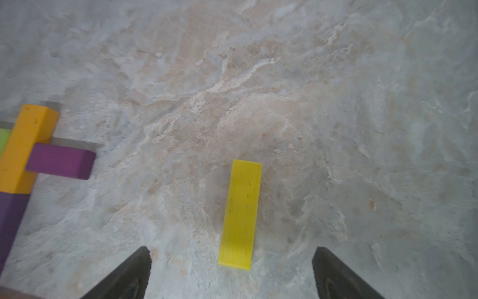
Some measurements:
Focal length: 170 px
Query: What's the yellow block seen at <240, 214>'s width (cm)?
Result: 2.9cm
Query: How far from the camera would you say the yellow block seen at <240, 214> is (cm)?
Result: 15.4cm
